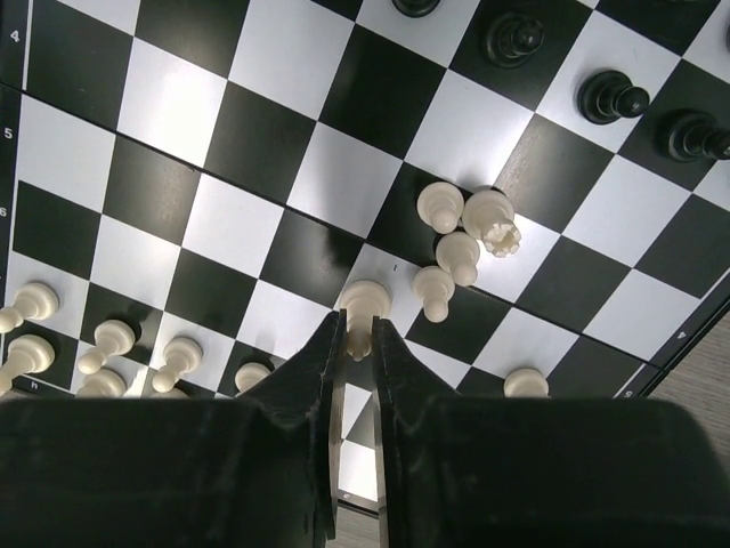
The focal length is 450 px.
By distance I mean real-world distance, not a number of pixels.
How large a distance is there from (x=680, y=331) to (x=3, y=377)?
0.268m

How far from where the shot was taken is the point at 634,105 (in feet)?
0.391

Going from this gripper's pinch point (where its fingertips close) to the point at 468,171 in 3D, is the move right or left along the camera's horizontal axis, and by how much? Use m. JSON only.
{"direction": "right", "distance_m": 0.037}

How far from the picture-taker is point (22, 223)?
170 mm

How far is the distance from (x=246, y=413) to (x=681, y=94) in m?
0.162

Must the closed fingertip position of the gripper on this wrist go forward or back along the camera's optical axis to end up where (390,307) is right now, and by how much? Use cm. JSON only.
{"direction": "forward", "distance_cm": 2.7}

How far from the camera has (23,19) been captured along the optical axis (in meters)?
0.140

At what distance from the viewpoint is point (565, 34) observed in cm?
13.2

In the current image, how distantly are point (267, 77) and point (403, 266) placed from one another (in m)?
0.080

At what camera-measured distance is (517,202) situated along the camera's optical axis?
15.5 centimetres

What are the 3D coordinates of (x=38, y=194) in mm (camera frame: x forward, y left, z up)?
(165, 122, 29)

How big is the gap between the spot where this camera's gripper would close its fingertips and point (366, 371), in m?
0.048

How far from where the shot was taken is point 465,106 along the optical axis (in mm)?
143

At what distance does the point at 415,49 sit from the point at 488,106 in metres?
0.029

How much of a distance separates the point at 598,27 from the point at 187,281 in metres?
0.165

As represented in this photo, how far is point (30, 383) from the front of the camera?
0.205 m

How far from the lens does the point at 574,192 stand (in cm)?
15.3

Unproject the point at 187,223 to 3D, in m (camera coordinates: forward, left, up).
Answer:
(0.166, 0.067, 0.019)

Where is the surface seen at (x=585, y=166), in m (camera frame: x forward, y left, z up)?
(0.149, -0.073, 0.036)

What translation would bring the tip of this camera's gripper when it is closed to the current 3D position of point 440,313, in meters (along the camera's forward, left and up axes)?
(0.000, -0.028, 0.005)

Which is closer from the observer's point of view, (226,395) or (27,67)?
(27,67)

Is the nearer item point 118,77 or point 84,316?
point 118,77

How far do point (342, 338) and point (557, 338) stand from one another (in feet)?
0.330

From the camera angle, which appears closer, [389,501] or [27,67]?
[389,501]

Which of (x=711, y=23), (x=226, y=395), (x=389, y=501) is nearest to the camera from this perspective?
(x=389, y=501)

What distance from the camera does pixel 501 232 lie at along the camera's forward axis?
132mm

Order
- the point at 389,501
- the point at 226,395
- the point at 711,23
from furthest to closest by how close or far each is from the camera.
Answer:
the point at 226,395, the point at 711,23, the point at 389,501
